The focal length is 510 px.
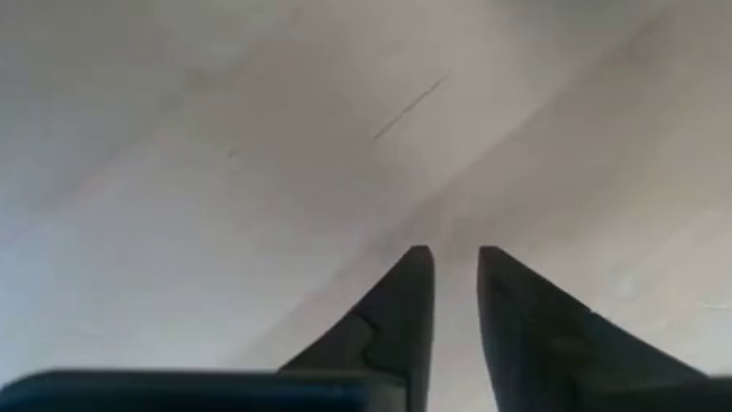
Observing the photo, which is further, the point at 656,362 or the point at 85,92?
the point at 85,92

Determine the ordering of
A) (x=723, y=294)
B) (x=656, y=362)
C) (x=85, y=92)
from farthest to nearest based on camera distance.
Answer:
1. (x=723, y=294)
2. (x=85, y=92)
3. (x=656, y=362)

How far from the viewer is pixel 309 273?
109 mm

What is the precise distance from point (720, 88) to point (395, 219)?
81 mm

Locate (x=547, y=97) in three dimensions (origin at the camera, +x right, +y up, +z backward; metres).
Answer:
(0.039, 0.023, -0.106)

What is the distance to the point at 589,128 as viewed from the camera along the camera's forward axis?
108 millimetres

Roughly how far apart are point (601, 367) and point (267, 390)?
0.143 feet

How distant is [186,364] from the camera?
0.361 ft

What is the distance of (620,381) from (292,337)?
0.236 ft

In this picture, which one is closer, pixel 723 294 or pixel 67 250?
pixel 67 250

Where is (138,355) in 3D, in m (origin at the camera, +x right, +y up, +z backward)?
(-0.047, -0.031, -0.108)

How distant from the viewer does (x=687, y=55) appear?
10.7cm

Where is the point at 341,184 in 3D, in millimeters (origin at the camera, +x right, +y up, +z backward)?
(-5, 4, -105)

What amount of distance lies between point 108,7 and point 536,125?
0.086m

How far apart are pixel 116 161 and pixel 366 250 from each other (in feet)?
0.169

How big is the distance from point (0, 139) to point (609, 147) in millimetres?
122

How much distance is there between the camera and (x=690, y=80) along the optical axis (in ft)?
0.356

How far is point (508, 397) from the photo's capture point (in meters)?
0.086

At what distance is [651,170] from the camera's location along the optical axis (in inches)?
4.44

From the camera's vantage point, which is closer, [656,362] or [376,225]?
[656,362]

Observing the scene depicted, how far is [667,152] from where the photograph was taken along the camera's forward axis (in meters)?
0.112

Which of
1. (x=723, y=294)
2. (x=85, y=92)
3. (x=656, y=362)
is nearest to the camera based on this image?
(x=656, y=362)

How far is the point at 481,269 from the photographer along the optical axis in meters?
0.100
